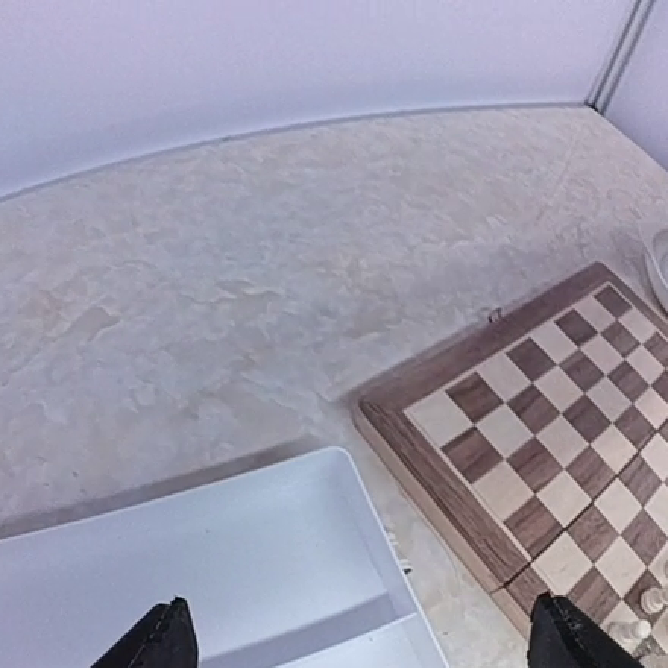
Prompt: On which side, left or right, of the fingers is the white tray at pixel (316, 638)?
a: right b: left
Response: b

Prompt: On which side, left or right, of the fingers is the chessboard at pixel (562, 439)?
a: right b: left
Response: a

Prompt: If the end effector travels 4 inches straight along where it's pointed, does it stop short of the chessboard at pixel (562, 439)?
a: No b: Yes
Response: b

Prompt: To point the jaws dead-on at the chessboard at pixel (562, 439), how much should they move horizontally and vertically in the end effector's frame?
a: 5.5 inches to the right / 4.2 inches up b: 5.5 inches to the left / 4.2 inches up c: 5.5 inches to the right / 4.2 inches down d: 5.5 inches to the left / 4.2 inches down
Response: c

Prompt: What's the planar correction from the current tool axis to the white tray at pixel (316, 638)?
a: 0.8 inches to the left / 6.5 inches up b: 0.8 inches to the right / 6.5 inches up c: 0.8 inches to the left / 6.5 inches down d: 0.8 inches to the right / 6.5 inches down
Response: c

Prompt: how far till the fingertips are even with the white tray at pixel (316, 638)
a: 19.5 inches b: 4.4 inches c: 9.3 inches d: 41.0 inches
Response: b

